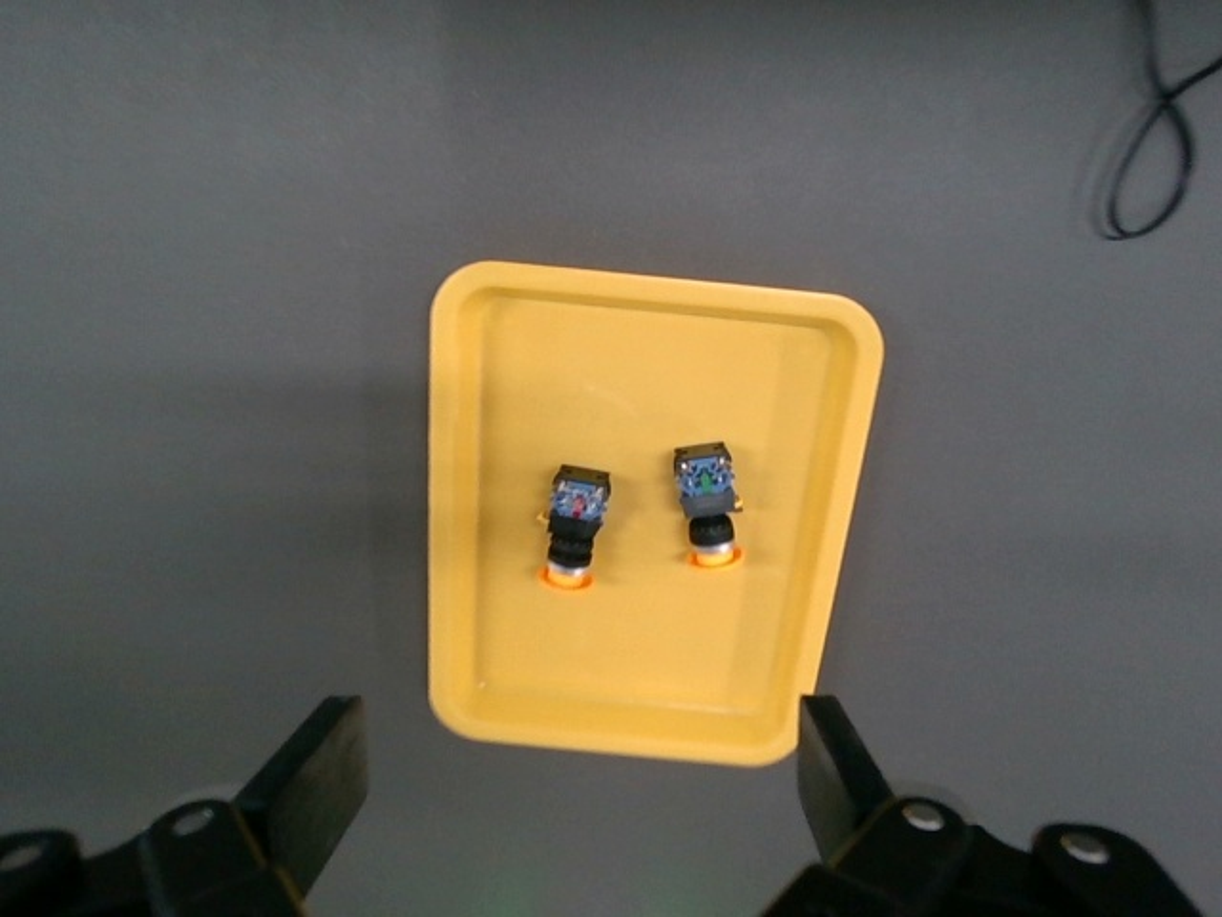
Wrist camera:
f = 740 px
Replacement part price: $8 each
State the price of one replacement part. $8 each
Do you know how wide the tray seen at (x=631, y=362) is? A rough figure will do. 27 cm.
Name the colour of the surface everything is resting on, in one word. Grey
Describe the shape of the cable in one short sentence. It curls into a narrow teardrop-shaped loop.
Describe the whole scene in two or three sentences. A yellow tray with rounded corners sits on a plain grey surface and holds two small parts with black, blue and orange sections. A looped black cable lies at the upper right. Two dark gripper fingers reach in from the bottom corners.
